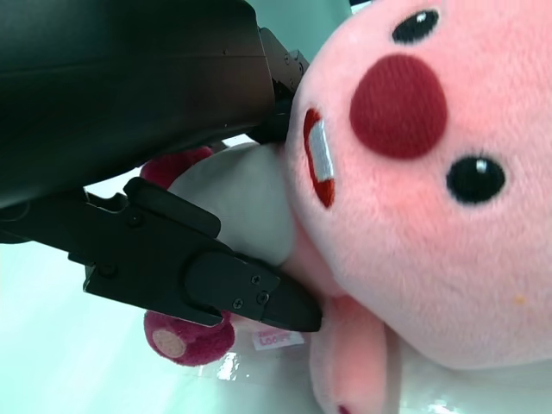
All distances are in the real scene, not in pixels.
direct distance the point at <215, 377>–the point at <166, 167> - 3.9 inches.
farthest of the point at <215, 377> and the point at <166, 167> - The point at <215, 377>.
